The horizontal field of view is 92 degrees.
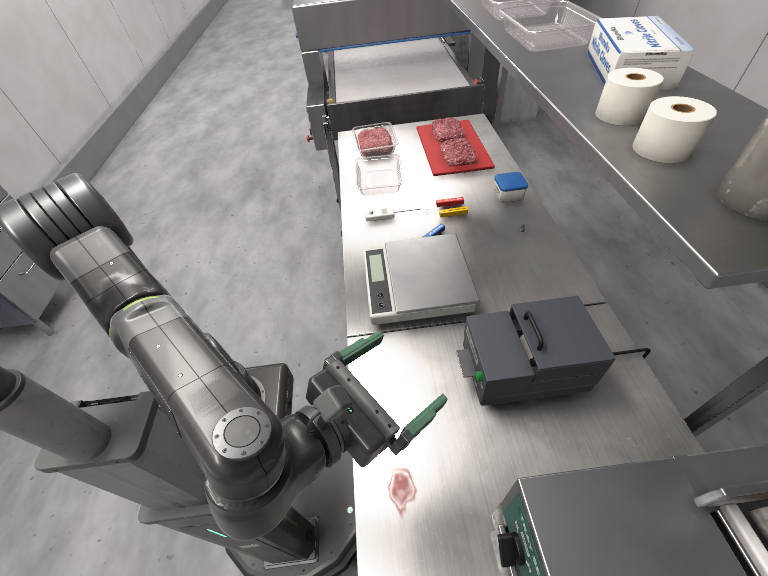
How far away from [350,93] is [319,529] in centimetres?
205.8

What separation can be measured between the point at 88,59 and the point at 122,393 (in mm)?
3710

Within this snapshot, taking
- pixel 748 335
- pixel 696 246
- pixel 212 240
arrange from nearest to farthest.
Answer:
1. pixel 696 246
2. pixel 748 335
3. pixel 212 240

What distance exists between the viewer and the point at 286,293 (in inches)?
92.94

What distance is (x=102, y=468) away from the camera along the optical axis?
500 millimetres

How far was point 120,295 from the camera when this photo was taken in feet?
1.302

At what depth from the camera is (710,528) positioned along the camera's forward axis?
1.504 feet

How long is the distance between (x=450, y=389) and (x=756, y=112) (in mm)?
754

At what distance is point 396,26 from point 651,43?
1813mm

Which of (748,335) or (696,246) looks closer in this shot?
(696,246)

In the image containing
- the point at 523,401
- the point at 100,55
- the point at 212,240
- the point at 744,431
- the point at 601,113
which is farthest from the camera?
the point at 100,55

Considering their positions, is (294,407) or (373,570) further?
(294,407)

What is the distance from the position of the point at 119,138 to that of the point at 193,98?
111.8cm

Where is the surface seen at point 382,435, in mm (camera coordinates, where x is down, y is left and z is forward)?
(160, 2, 405)

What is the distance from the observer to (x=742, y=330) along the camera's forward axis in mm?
1933

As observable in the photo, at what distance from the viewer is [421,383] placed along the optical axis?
2.979 ft

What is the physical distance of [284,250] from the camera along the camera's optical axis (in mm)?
2633

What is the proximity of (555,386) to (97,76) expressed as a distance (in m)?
5.099

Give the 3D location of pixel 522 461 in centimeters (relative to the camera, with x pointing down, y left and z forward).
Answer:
(36.0, -28.7, 77.5)

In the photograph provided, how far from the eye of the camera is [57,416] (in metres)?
0.423

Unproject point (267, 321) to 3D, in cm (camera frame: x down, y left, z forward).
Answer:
(20.0, 69.4, 222.4)

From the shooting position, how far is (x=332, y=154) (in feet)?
7.276

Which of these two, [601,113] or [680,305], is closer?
[601,113]
